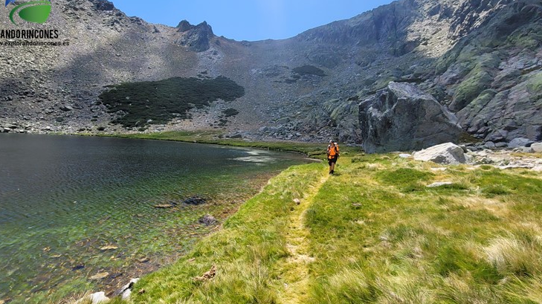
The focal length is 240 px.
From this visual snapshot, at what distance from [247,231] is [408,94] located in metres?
50.7

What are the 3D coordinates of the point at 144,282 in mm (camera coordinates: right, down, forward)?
(-4437, 4586, 8600)

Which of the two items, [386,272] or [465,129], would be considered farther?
[465,129]

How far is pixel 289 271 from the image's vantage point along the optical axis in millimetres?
8215

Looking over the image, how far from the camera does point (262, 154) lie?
56.3 m

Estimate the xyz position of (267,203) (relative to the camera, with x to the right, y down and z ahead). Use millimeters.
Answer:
(-262, 3464, 16507)

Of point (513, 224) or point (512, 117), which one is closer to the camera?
point (513, 224)

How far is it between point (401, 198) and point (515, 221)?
591 centimetres

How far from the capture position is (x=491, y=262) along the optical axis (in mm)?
5699

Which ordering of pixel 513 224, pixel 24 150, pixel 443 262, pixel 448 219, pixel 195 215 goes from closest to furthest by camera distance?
pixel 443 262 → pixel 513 224 → pixel 448 219 → pixel 195 215 → pixel 24 150

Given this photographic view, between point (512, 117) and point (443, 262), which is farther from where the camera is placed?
point (512, 117)

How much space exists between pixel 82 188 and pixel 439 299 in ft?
90.6

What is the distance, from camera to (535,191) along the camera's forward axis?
14051mm

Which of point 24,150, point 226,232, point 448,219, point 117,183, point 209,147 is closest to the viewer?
point 448,219

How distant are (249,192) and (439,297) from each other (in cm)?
2013

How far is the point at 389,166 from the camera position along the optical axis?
24.7 m

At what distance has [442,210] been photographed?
11.8 meters

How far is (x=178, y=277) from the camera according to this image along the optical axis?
28.0ft

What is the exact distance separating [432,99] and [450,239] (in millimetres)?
49359

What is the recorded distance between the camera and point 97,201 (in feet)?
64.0

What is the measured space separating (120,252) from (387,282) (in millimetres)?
12397

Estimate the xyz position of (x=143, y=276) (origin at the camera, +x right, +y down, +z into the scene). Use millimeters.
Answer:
(-5285, 5124, 10123)

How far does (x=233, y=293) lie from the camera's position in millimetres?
6707
